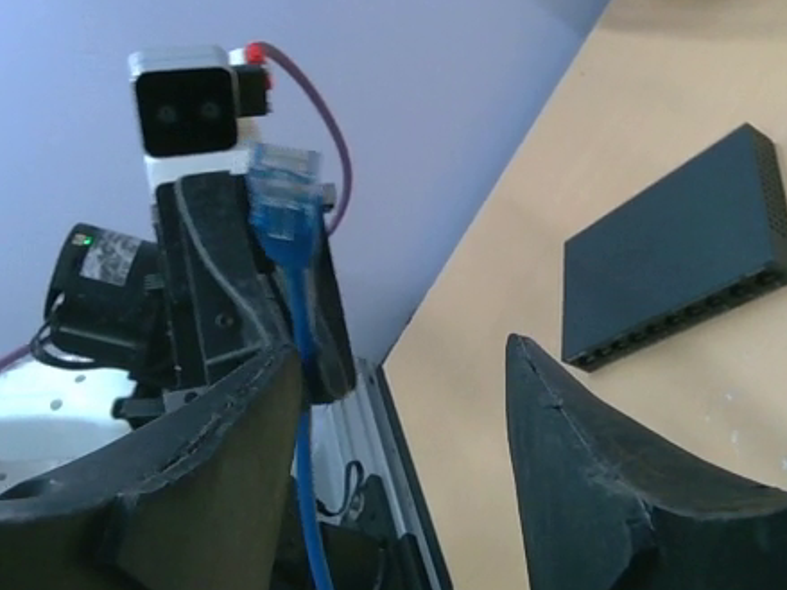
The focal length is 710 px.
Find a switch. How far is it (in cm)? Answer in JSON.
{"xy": [683, 260], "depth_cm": 40.7}
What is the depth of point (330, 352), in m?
0.224
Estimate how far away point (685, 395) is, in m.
0.395
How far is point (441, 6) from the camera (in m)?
0.700
